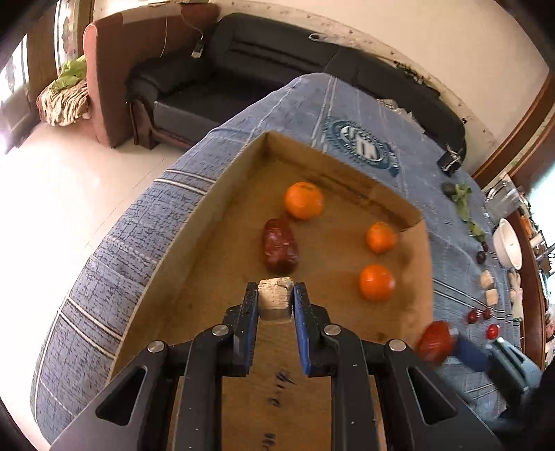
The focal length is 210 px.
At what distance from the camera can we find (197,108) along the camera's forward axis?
0.832 metres

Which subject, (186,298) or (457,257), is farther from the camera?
(457,257)

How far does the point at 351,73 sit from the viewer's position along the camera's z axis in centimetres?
89.4

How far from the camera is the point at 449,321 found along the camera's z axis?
190 millimetres

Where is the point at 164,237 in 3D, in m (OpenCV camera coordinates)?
(-0.083, 0.003, 0.143)

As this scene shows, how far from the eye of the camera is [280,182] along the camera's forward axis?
20.8cm

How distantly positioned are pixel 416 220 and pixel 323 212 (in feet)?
0.384

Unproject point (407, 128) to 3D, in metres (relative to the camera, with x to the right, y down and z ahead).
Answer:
(0.364, -0.289, 0.459)

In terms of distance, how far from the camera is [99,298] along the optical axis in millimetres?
106

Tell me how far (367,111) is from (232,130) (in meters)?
0.362

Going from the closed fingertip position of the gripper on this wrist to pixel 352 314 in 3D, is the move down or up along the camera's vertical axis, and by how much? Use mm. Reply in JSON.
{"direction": "down", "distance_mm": 33}

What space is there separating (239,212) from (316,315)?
4.56 inches

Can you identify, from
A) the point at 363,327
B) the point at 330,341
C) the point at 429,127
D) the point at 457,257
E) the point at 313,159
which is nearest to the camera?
the point at 330,341

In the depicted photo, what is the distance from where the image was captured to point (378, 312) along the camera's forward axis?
167mm

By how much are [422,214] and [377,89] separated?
3.741 feet

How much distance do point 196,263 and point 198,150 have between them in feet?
0.405

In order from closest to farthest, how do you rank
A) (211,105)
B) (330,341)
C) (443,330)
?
1. (330,341)
2. (443,330)
3. (211,105)

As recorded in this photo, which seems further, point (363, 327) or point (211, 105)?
point (211, 105)

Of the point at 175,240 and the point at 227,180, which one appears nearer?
the point at 175,240

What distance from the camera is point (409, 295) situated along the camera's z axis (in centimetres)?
17.8

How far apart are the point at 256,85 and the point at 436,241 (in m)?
1.268

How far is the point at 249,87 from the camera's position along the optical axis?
40.88 inches

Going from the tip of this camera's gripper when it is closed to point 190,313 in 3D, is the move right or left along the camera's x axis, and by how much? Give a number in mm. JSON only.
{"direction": "left", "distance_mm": 57}

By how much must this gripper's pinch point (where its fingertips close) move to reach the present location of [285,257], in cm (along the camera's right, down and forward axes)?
(0.7, -1.8, 1.4)

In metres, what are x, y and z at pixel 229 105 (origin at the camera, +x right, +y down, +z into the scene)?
(-0.232, -0.627, 0.895)

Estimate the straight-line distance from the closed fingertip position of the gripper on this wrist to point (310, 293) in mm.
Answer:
41

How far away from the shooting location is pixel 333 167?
20.4cm
